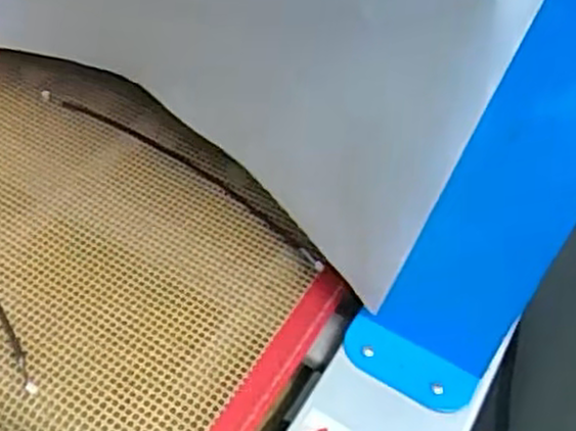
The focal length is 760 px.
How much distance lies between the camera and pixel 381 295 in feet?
1.526

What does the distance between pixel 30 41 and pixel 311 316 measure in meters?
0.299

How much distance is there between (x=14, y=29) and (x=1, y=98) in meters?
0.070

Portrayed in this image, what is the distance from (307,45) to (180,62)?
4.73 inches

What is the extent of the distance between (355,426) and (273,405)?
0.157 ft

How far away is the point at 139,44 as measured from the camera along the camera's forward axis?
1.756 feet

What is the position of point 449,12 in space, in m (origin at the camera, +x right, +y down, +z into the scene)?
(0.072, -0.091, 0.350)

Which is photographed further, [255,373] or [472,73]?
[255,373]

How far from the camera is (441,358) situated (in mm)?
475

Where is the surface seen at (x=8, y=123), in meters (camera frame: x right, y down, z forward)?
(-0.226, -0.075, 0.591)

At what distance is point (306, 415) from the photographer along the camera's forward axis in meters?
0.441

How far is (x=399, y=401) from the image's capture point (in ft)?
1.504

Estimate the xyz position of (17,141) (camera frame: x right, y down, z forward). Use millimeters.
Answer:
(-215, -59, 583)

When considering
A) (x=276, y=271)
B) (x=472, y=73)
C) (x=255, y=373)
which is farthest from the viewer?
(x=276, y=271)

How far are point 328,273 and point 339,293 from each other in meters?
0.016

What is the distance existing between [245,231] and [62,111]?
0.624 ft

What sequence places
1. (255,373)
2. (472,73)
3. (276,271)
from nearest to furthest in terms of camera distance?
(472,73) → (255,373) → (276,271)

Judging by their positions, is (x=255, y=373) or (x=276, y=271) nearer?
(x=255, y=373)

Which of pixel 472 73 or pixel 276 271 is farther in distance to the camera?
pixel 276 271

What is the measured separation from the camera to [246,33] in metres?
0.479

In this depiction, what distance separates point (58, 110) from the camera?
60.7cm

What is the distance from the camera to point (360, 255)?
475 millimetres

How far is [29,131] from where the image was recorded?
590mm
